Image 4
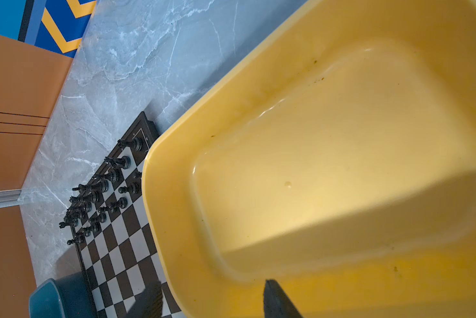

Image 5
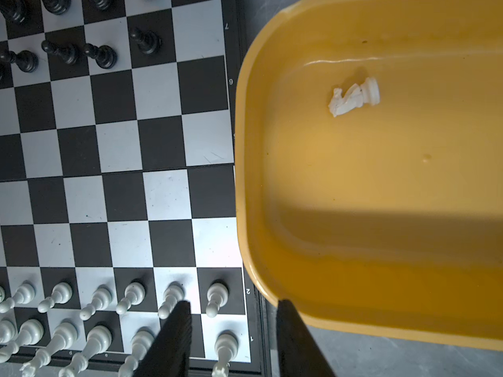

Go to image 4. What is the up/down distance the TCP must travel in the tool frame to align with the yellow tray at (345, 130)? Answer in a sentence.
It's 36 mm up.
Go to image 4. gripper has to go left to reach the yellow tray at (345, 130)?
no
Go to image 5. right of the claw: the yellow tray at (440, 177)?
yes
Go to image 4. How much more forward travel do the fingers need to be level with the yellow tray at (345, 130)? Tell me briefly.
About 97 mm, forward only.
